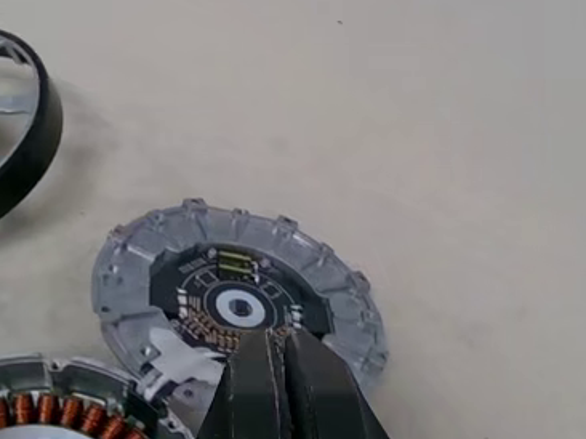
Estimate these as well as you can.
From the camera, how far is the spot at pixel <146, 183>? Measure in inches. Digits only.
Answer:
9.2
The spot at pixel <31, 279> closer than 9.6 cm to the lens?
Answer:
no
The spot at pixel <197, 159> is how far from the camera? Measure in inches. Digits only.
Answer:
9.8
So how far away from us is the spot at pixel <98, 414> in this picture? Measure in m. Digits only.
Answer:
0.153
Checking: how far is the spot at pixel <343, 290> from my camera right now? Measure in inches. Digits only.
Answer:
8.3
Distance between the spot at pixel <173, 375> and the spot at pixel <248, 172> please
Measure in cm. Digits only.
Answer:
11.2
